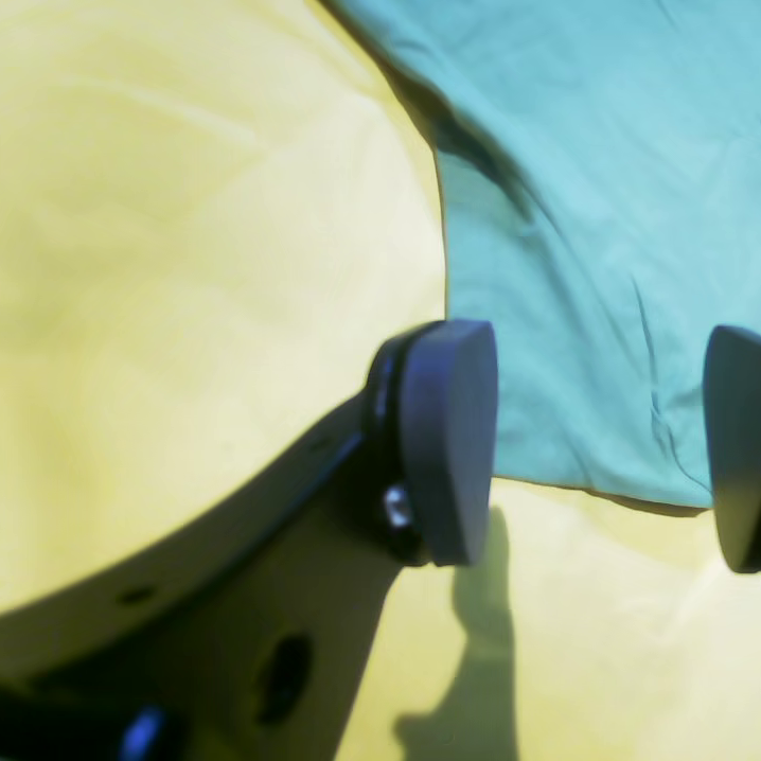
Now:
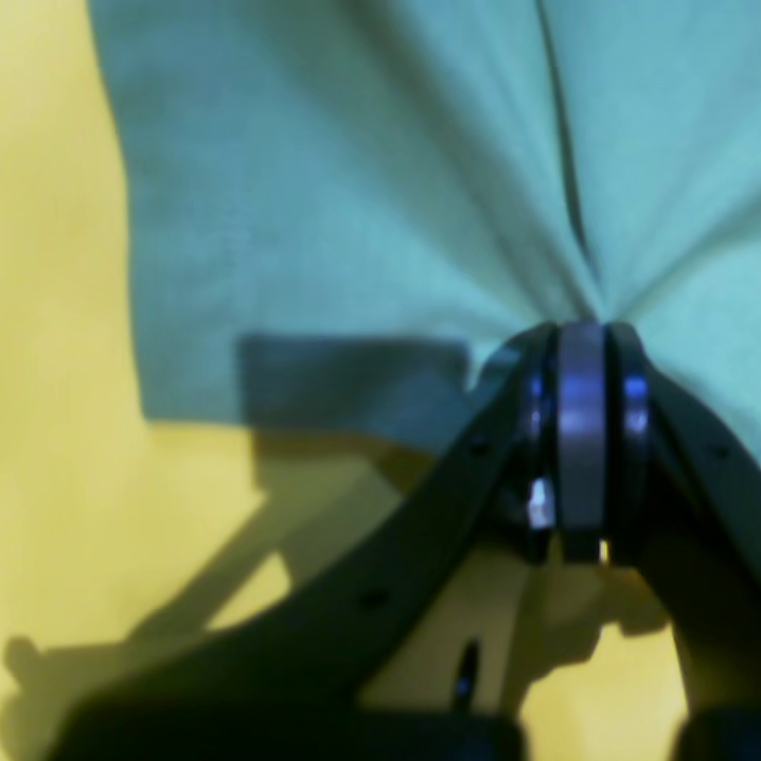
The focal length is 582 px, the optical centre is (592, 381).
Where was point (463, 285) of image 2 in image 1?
[611, 455]
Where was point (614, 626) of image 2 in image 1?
hidden
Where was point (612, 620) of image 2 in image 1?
hidden
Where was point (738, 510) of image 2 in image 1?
on the gripper
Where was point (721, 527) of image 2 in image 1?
on the gripper
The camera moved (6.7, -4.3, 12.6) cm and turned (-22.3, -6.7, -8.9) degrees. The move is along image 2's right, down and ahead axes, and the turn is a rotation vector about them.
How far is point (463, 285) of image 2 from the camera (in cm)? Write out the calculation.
In image 1: (611, 455)
Lens distortion: small
Without the rotation = (611, 455) rotated by (22.3, 6.7, 8.9) degrees = (688, 232)
Disparity in x = 688 - 463 = 225 px
Pixels from centre = 688 - 592 = 96 px
Depth = (focal length * move right - pixels from centre * move ahead) / disparity = (582 * 6.7 - 96 * 12.6) / 225 = (3899.4 - 1209.6) / 225 = 2689.8 / 225 = 12.0 cm
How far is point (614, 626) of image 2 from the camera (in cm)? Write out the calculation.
In image 1: hidden, so can't triangulate
Estimated depth ~ 16.7 cm
